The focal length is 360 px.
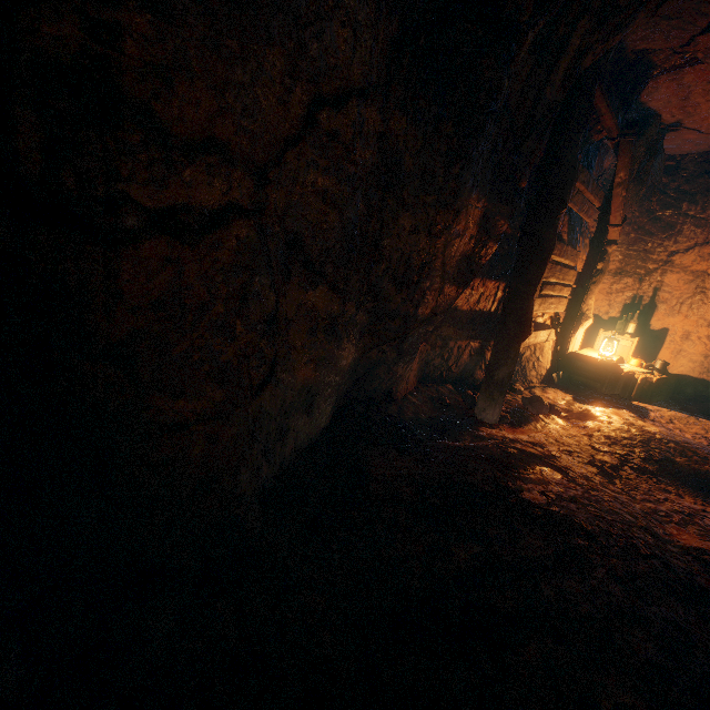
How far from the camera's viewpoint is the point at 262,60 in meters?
1.91

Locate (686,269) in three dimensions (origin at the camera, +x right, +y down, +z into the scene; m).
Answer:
(6.45, -1.68, 6.92)

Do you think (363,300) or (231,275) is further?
(363,300)

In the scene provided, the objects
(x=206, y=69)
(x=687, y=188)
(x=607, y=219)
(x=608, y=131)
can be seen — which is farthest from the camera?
(x=687, y=188)

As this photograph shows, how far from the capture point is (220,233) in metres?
2.01

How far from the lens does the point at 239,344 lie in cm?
229

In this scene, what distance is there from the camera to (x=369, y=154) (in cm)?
279

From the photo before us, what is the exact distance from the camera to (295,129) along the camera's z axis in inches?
87.1

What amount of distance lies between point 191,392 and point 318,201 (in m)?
1.59

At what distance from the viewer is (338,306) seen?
10.8ft

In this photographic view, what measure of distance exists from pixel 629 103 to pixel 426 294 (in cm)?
410

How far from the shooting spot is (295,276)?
2.73 metres

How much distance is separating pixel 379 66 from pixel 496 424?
4.00 meters

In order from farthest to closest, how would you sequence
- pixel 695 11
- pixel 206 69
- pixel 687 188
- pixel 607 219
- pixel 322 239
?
pixel 687 188 > pixel 607 219 > pixel 695 11 > pixel 322 239 > pixel 206 69

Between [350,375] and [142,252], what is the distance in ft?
8.86

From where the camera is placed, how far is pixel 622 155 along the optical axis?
5.01 metres

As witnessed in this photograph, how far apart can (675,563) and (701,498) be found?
5.49 feet

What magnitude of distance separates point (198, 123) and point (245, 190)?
393 millimetres

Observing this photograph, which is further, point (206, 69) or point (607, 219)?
point (607, 219)

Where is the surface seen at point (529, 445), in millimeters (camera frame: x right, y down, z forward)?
(2063, 1067, 4191)

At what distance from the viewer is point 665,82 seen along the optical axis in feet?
15.7

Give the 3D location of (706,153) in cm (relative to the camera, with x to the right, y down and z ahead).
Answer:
(647, -371, 654)

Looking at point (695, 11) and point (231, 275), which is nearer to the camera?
point (231, 275)
